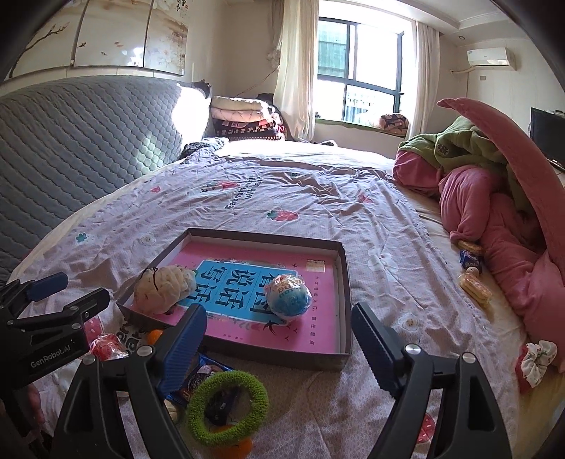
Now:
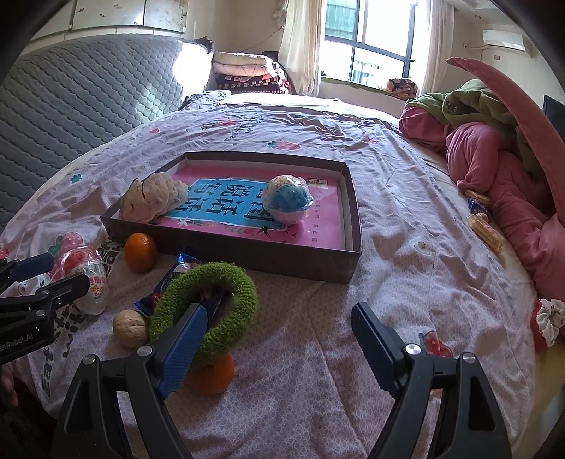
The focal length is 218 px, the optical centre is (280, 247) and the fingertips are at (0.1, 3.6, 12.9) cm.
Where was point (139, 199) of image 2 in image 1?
[152, 291]
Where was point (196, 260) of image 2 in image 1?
[215, 363]
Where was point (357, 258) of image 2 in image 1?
[348, 355]
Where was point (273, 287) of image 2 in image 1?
[279, 379]
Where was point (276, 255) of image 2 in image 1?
[281, 357]
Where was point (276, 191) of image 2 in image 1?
[278, 295]
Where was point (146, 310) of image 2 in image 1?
[175, 399]
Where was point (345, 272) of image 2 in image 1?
[338, 365]
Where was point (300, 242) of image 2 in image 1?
[300, 342]
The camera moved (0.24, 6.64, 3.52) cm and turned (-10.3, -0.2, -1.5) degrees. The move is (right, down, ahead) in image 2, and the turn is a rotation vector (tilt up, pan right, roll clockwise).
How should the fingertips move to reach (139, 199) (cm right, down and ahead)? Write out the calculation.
In image 1: (152, 291)
Lens distortion: too large to triangulate
Estimated depth ≈ 22.1 cm
Right of the camera ≈ -17.3 cm
Down from the camera ≈ -5.8 cm
From the fingertips = (right, down, depth) − fingertips = (-17.3, -5.8, 22.1) − (0.1, 3.6, 12.9) = (-17.4, -9.4, 9.2) cm
Is that point where the fingertips would close? no
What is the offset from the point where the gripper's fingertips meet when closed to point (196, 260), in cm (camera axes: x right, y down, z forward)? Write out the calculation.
In image 1: (215, 363)
Lens distortion: too large to triangulate
Estimated depth ≈ 16.8 cm
Right of the camera ≈ -6.8 cm
Down from the camera ≈ 1.1 cm
From the fingertips = (right, down, depth) − fingertips = (-6.8, 1.1, 16.8) − (0.1, 3.6, 12.9) = (-6.9, -2.5, 3.9) cm
Is that point where the fingertips would close? no
